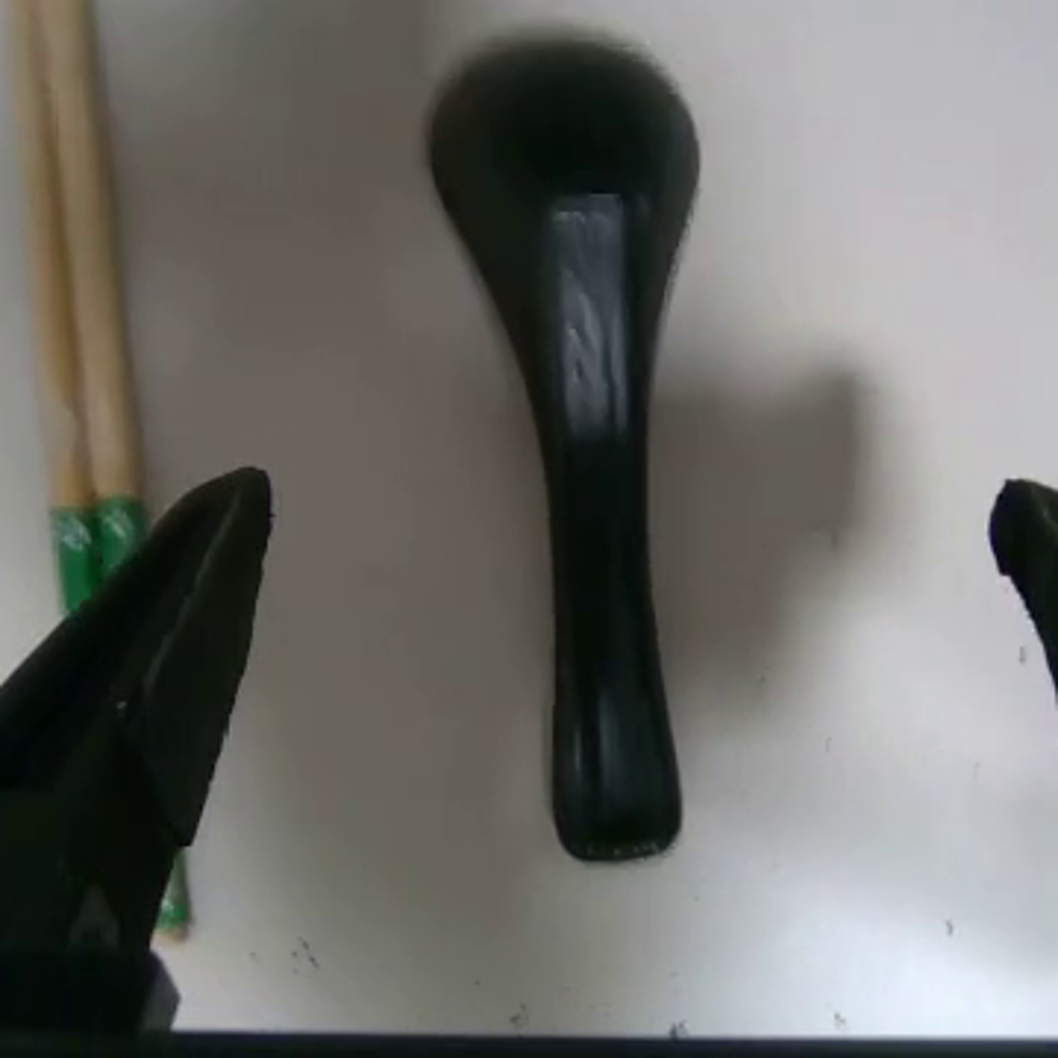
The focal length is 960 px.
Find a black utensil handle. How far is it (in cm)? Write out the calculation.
Position in the image: (615, 753)
Opposite edges: (582, 195), (621, 855)
Size in the image = √((621 - 582)² + (855 - 195)²) = 661 px
True size ≈ 10.7 cm
Depth = focal length · true size / size in the image = 960 · 10.7 / 661 = 15.5 cm
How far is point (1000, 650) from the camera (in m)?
0.176
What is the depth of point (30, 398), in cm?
17.1
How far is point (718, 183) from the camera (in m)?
0.182
